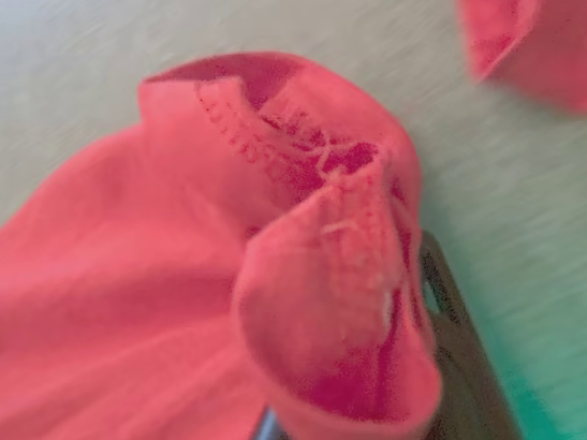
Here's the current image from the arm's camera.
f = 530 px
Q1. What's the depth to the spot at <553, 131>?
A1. ~99 millimeters

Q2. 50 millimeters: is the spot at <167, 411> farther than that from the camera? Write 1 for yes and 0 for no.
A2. 1

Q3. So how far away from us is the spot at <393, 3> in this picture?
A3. ~137 millimeters

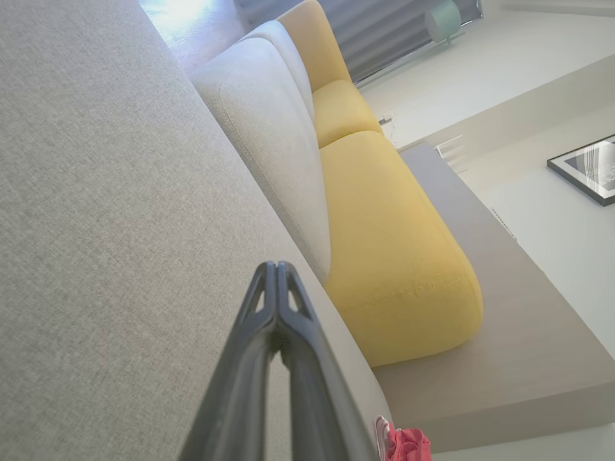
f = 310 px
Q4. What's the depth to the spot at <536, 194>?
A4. ~1609 millimeters

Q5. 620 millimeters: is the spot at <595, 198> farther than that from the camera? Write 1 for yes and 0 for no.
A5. 1

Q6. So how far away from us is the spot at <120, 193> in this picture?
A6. ~188 millimeters

